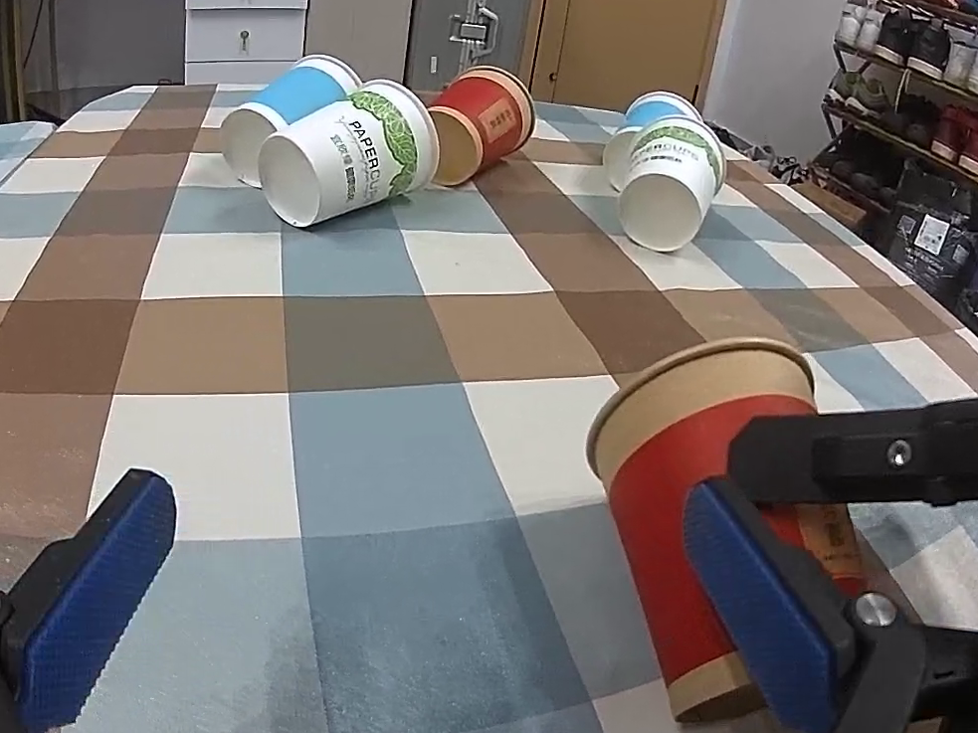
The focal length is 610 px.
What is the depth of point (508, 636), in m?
0.145
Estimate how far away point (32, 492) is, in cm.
15.7
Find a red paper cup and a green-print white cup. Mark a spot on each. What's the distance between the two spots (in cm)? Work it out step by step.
Red paper cup: pixel (485, 116), depth ≈ 39.0 cm
Green-print white cup: pixel (369, 148), depth ≈ 31.9 cm
Difference in the image plane ≈ 7.9 cm
Depth difference = 39.0 − 31.9 = 7.1 cm
Total distance = √(difference in the image plane² + depth difference²) = √(7.9² + 7.1²) = 10.6 cm
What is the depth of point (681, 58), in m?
2.438
